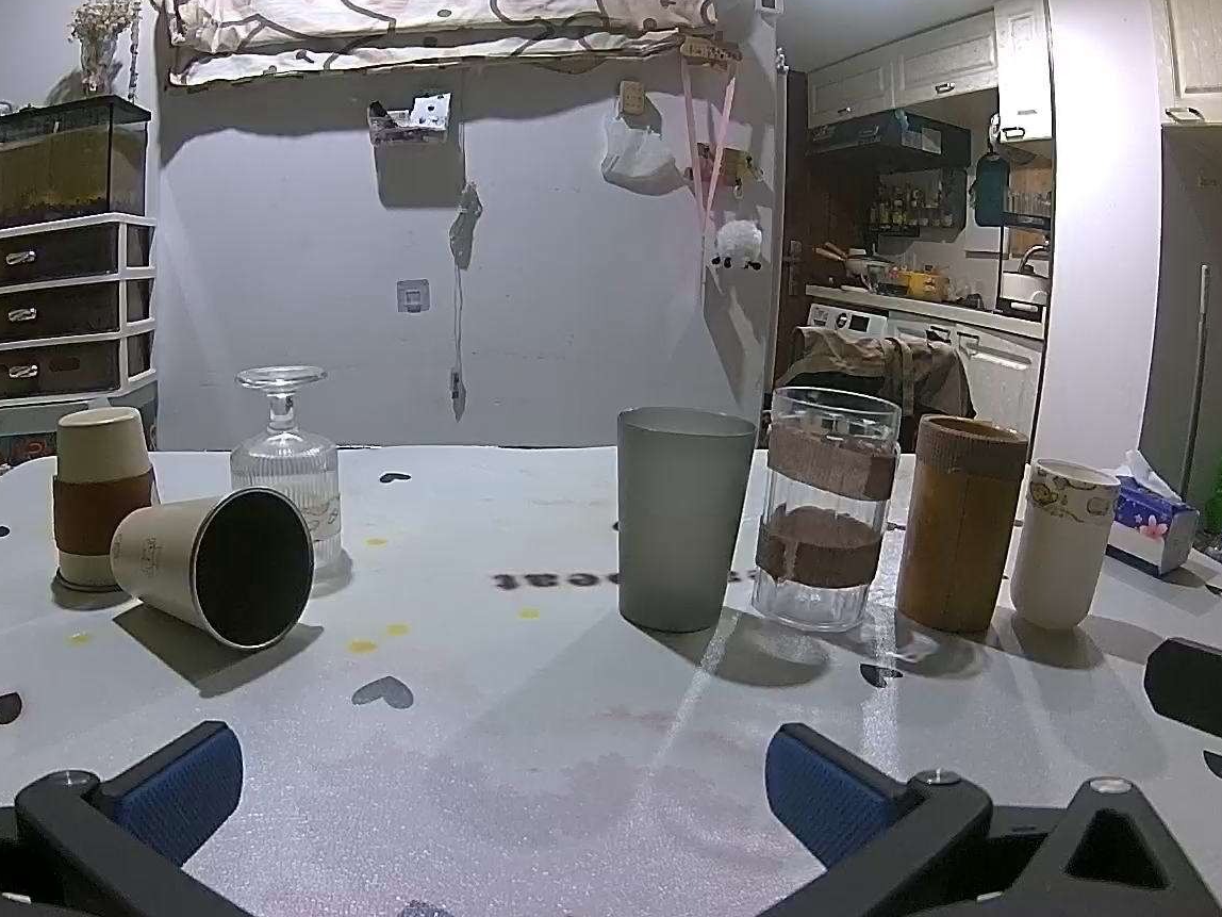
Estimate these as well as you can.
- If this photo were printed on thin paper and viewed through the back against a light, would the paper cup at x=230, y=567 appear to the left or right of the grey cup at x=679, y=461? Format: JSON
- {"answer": "right"}
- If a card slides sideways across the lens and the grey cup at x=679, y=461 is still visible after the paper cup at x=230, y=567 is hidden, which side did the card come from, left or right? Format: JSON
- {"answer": "left"}
